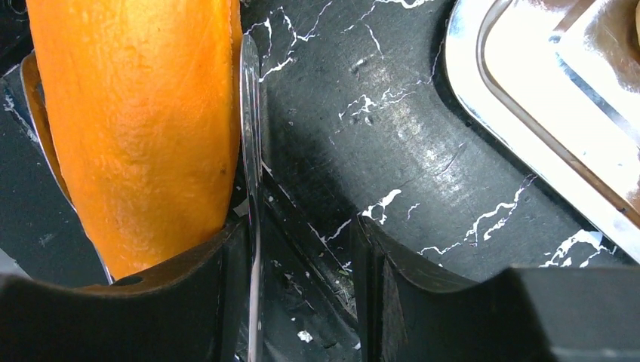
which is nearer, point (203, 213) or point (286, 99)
point (203, 213)
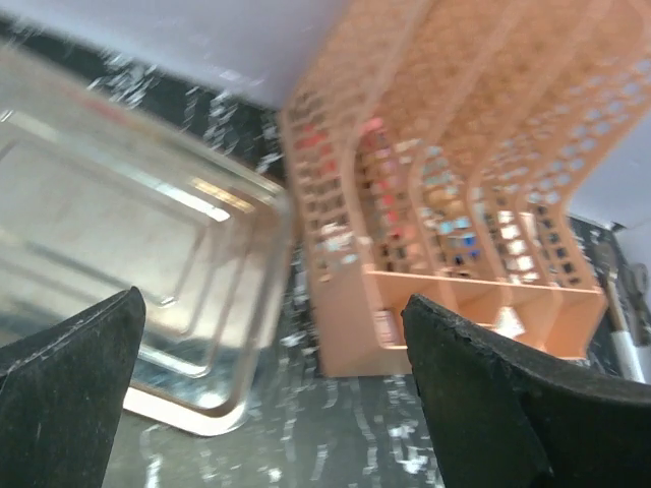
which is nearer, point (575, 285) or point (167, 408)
point (167, 408)
